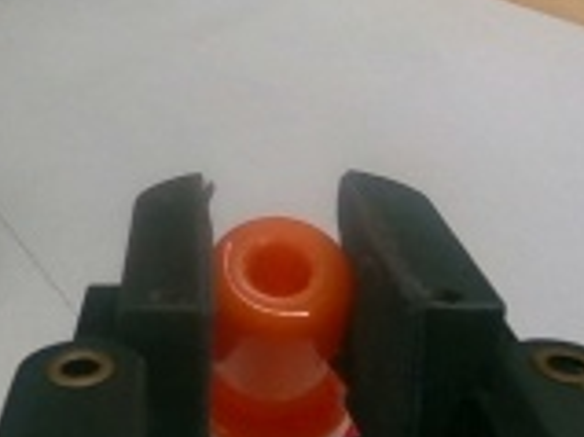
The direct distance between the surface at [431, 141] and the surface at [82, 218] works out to 15 cm.
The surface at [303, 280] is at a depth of 10 cm.
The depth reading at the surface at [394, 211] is 9 cm.
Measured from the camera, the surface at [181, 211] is 9 cm away.
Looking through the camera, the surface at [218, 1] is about 47 cm away.
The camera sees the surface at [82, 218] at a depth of 32 cm.
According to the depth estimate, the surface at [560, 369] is 7 cm from the camera.
